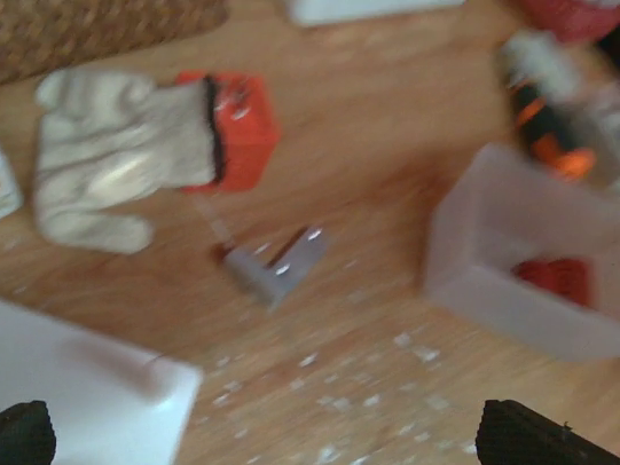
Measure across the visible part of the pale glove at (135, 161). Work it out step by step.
Physical span ≈ 15.2 cm
Edge pixels: (37, 158), (264, 167)
Span in pixels = √((264 − 37)² + (167 − 158)²) = 227 px
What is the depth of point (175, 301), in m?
0.292
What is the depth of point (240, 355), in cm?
28.6
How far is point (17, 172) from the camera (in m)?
0.304
